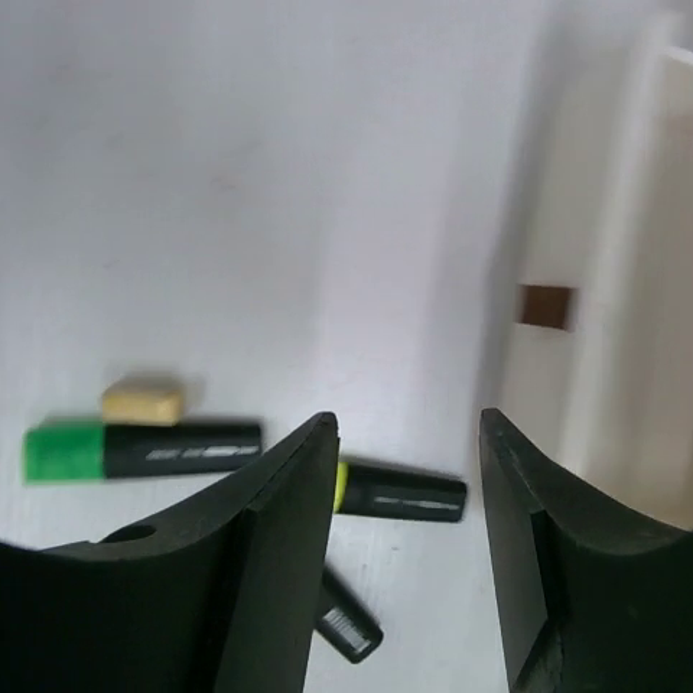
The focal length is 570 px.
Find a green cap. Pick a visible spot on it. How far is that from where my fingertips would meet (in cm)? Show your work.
Where the fingertips would meet: pixel (408, 424), depth ~ 14.9 cm
Green cap: pixel (61, 451), depth ~ 25.6 cm
Forward = object depth - fingertip depth = 25.6 - 14.9 = 10.7 cm
Right of the fingertips ~ -16.1 cm
Down from the fingertips ~ 2.6 cm
Distance = sqrt(forward**2 + right**2 + down**2) = sqrt(10.7**2 + (-16.1)**2 + 2.6**2) = 19.5 cm
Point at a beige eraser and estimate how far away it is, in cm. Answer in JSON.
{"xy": [129, 403], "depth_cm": 25.6}
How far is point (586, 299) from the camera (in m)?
0.247
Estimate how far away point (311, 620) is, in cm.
12.0
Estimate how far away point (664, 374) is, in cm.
33.6
